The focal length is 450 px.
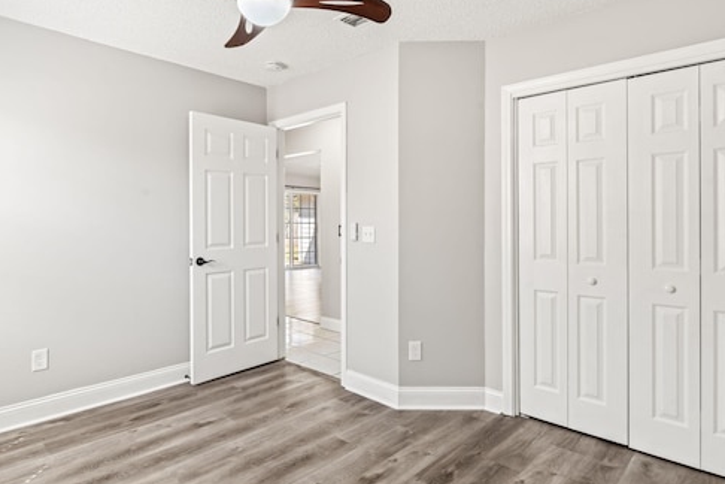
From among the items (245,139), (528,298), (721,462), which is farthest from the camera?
(245,139)

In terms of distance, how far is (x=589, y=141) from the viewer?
2.70 m

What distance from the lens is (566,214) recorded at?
2.81m

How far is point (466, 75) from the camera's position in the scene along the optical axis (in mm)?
3052

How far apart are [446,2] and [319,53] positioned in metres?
1.08

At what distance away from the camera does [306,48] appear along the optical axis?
10.3 ft

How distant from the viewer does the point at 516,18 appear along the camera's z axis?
272 cm

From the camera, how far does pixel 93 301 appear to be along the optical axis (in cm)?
301

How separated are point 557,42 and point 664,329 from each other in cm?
175

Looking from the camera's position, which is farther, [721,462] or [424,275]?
[424,275]

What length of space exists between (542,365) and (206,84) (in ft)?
10.7

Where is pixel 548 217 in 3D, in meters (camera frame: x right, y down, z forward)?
(1.15, -0.16, 2.88)

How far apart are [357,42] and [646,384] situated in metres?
2.71

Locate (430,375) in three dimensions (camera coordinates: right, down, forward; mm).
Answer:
(455, 910, 3183)

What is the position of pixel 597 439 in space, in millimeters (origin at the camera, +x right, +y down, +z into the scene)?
(1345, 1131, 2767)

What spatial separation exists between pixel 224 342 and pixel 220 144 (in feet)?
5.32

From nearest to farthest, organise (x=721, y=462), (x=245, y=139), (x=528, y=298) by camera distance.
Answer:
(x=721, y=462) → (x=528, y=298) → (x=245, y=139)

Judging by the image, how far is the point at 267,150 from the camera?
12.8 ft

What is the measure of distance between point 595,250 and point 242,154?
2682 mm

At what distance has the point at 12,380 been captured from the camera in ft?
8.76

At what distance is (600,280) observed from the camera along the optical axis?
2720 mm

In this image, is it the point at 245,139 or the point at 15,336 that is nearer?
the point at 15,336

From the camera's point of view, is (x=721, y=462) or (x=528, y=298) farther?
(x=528, y=298)
